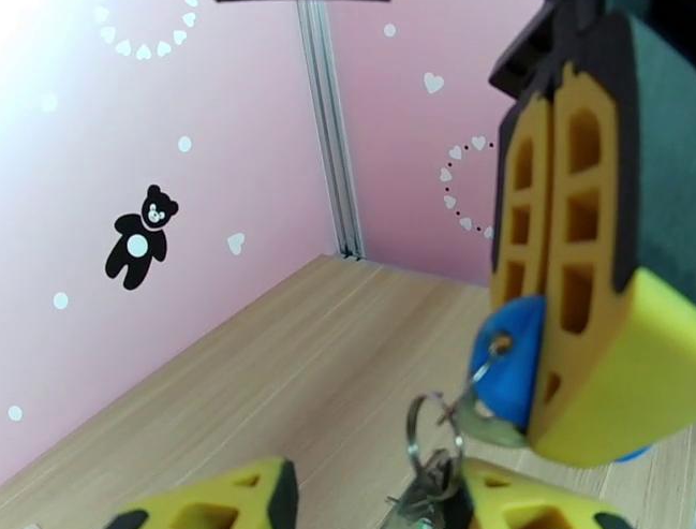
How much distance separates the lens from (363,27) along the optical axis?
70.4cm

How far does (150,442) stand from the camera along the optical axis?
1.577 ft

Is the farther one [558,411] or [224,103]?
[224,103]

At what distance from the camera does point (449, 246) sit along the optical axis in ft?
2.588

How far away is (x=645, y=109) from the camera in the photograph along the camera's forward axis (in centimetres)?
4.5

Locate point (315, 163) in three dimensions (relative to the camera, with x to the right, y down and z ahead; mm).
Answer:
(-61, -189, 839)

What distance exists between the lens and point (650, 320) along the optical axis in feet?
0.140

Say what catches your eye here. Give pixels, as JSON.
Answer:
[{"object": "blue-headed key", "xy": [505, 365]}, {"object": "split ring", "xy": [432, 430]}]

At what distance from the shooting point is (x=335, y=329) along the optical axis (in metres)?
0.639

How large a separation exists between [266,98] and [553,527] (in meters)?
0.759

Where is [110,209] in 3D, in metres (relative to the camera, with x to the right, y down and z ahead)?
(-0.324, -0.072, 0.545)

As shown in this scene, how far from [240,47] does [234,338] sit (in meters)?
0.465

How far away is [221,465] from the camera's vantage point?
44.1cm

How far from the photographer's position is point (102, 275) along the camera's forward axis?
54.6cm

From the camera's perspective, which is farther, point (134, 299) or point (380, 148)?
point (380, 148)

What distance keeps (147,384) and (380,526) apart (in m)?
0.399

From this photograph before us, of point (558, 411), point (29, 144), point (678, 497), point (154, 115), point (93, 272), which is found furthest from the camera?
point (154, 115)

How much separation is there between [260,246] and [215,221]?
4.09 inches
